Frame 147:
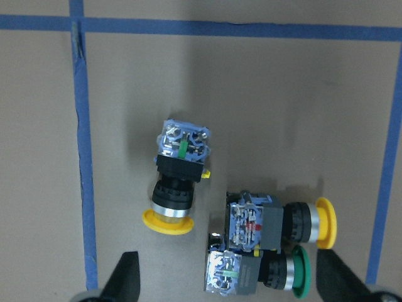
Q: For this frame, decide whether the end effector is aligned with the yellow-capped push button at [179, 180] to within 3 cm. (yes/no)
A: no
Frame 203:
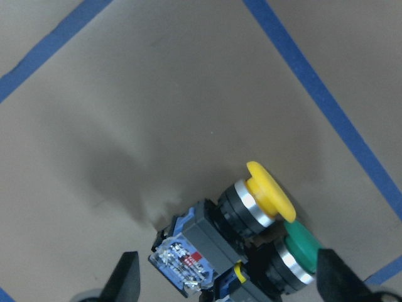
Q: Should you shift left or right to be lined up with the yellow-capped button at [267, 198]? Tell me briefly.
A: My answer: right.
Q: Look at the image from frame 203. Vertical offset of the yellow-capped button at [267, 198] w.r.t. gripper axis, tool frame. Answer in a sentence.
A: It's 3.3 cm up.
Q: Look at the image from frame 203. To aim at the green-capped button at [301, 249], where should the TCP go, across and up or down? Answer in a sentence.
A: Adjust 4.2 cm right and 0.4 cm up.
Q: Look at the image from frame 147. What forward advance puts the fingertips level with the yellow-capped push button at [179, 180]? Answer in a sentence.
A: That'd be 4.8 cm.
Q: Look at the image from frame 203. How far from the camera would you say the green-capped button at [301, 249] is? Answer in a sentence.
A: That's 16.0 cm.
